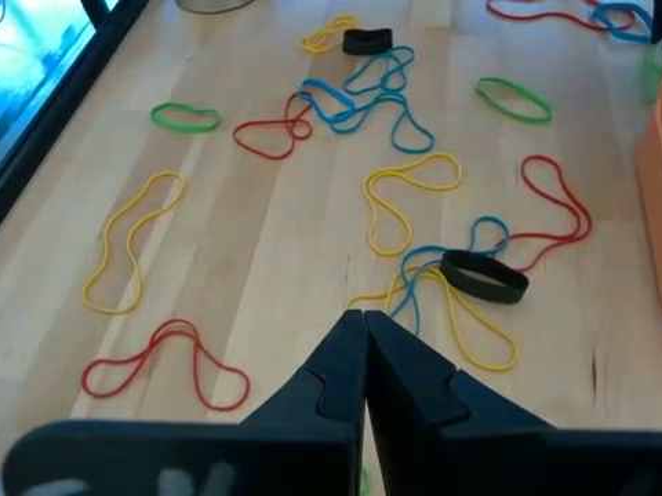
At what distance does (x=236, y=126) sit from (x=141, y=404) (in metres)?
0.266

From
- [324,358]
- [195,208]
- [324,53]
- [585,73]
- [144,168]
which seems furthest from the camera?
[324,53]

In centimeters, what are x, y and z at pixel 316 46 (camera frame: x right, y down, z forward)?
(-1.7, -22.2, 49.0)

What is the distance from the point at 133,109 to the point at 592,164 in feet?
1.424

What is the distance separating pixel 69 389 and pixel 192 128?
0.257 metres

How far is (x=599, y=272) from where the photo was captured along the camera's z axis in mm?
323

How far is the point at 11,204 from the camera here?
1.286 ft

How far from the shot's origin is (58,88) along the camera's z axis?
0.454 m

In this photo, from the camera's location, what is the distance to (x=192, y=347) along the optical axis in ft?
1.016

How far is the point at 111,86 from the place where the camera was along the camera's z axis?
0.478m

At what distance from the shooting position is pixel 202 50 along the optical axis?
50.2cm

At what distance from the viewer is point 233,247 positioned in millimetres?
354

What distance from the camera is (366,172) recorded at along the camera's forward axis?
1.269 feet

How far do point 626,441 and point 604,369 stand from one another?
298 mm

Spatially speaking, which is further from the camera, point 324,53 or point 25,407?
point 324,53

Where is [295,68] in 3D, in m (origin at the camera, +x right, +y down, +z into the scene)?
(-0.038, -0.191, 0.472)

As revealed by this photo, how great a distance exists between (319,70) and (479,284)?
0.285 meters

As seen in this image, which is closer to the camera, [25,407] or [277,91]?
[25,407]

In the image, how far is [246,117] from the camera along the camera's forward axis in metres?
0.436

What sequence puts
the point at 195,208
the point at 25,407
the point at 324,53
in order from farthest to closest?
the point at 324,53 > the point at 195,208 > the point at 25,407

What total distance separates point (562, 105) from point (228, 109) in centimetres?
31.4

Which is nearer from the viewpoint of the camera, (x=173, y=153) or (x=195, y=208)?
(x=195, y=208)

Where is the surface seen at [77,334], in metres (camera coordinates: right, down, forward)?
(-0.189, 0.064, 0.320)
